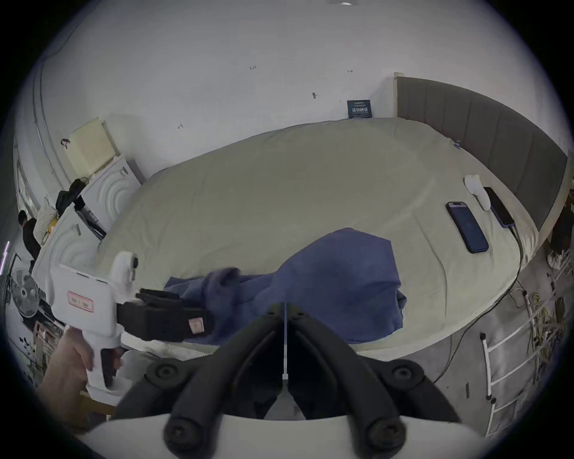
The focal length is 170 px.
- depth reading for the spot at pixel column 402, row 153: 18.6 inches
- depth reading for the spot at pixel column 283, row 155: 24.5 inches
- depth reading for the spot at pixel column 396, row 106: 32.1 inches
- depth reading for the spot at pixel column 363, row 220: 13.0 inches
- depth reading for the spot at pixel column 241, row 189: 20.0 inches
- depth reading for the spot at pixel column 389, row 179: 15.6 inches
